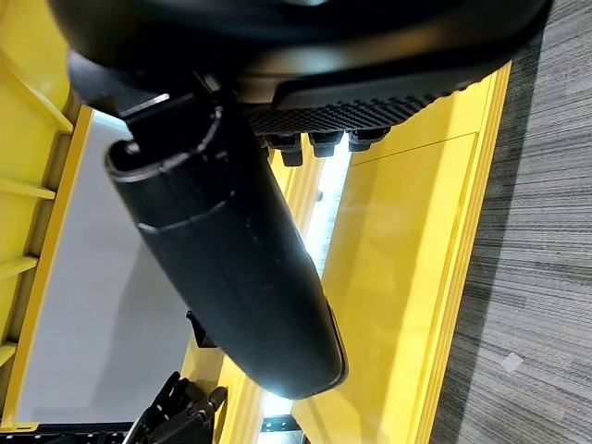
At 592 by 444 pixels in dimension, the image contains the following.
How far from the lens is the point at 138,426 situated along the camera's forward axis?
39.2cm

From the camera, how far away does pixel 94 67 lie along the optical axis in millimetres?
49

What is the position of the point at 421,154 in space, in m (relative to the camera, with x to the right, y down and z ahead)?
(0.323, -0.191, 0.713)

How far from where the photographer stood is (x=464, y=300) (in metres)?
0.74

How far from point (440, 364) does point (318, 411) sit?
42.0 centimetres

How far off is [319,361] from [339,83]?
80 millimetres

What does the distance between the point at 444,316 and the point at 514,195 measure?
0.38 meters

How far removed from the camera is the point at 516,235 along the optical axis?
66.9cm

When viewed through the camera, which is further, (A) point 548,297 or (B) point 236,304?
(A) point 548,297

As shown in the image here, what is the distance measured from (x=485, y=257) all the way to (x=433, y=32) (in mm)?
828

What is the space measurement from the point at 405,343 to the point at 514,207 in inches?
16.98

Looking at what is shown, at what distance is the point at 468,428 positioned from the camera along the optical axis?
654 millimetres

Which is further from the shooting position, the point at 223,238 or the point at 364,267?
the point at 364,267

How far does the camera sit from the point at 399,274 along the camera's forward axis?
680 millimetres

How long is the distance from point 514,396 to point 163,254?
31.96 inches

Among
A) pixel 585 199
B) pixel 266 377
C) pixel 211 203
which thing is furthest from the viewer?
pixel 585 199

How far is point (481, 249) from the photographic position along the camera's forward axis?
733mm

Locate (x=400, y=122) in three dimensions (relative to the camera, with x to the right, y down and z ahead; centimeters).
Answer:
(2.9, -3.0, 7.8)

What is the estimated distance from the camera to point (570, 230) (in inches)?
22.82

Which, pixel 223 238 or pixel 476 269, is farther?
pixel 476 269

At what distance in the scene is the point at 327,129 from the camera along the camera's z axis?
8.4 centimetres

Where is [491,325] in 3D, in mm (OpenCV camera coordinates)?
(474, 232, 668)

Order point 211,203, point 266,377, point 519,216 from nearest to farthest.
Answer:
point 211,203, point 266,377, point 519,216
